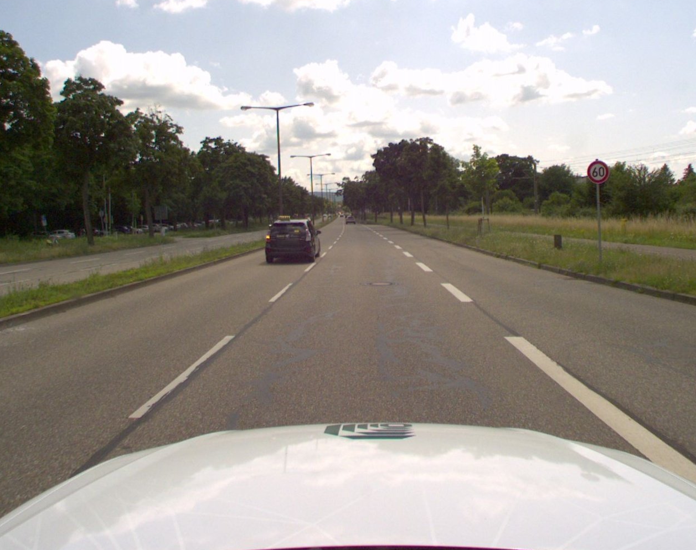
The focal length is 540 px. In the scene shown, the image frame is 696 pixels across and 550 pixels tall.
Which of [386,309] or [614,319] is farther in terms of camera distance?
[386,309]

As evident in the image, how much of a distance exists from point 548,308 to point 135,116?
4581cm

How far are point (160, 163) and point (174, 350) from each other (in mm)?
41930

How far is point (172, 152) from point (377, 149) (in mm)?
26533

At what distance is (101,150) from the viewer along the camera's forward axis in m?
36.0

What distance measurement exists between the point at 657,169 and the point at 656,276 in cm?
3662

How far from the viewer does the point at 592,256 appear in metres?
15.3

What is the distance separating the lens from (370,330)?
753 cm

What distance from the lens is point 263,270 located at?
1677 centimetres

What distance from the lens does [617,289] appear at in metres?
11.6

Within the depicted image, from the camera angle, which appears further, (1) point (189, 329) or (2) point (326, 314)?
(2) point (326, 314)

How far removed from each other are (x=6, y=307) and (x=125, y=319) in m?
1.90

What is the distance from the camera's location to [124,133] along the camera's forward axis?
35.8 m

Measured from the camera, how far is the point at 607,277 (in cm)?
1283

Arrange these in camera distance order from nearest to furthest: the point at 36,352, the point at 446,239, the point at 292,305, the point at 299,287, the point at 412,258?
the point at 36,352 < the point at 292,305 < the point at 299,287 < the point at 412,258 < the point at 446,239

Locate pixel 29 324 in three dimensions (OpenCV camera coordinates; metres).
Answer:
(-4.89, 0.72, 8.50)

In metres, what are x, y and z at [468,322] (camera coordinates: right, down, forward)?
(1.79, 0.68, 7.98)

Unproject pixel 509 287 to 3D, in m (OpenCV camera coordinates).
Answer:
(3.65, 0.26, 12.12)

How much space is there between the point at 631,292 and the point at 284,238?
1074 cm

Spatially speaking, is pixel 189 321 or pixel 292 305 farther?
pixel 292 305

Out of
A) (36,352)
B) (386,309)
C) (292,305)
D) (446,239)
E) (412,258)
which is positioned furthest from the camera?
(446,239)

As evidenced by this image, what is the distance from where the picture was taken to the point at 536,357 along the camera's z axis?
6.02 m

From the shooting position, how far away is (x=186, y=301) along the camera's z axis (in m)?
10.7
